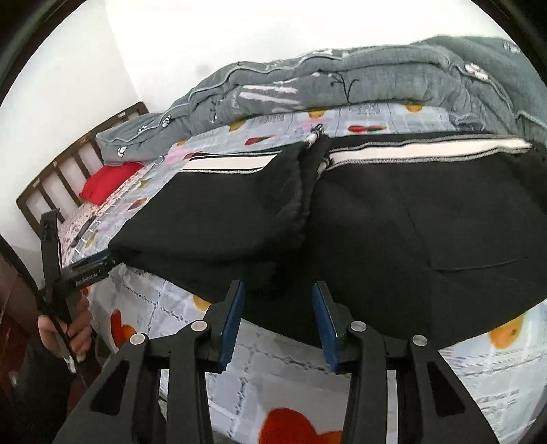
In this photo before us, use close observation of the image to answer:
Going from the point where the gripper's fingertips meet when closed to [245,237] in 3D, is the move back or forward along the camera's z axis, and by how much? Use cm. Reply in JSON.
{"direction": "forward", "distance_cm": 4.8}

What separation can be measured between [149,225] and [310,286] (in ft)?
0.709

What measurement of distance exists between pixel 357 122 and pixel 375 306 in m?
0.410

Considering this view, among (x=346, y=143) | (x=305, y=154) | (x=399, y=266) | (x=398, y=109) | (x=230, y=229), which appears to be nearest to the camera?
(x=399, y=266)

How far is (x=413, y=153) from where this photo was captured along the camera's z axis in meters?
0.214

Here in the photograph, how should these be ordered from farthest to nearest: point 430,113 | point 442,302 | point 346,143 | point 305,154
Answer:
1. point 430,113
2. point 346,143
3. point 305,154
4. point 442,302

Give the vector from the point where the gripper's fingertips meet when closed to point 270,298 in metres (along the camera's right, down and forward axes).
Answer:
(-0.006, 0.013, 0.024)

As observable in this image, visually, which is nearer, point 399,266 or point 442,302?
point 442,302

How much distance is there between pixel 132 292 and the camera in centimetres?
21.1

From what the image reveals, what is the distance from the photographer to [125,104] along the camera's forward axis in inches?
34.30

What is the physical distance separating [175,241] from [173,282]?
0.142 feet

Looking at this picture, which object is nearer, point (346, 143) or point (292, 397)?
point (292, 397)

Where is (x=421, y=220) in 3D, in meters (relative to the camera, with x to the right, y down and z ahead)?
(0.121, -0.010, 0.148)

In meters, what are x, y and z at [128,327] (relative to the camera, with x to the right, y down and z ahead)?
(-0.172, 0.109, 0.181)

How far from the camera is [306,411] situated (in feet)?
0.319

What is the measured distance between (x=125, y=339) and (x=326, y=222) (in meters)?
0.252

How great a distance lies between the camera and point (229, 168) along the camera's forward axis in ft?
0.989

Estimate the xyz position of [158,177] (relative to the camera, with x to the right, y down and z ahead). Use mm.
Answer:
(-339, -157, 521)

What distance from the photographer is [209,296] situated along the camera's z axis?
0.559 ft

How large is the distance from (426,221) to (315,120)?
1.295 ft

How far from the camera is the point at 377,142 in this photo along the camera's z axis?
0.251m

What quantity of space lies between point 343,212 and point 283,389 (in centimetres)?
14.9

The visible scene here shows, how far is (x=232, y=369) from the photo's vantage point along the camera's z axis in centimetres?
12.9

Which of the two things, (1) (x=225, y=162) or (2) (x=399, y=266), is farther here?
(1) (x=225, y=162)

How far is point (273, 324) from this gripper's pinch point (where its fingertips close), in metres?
0.032

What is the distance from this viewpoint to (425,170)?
7.45 inches

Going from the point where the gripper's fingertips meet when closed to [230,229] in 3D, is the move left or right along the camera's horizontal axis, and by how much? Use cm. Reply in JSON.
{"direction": "left", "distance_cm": 4.5}
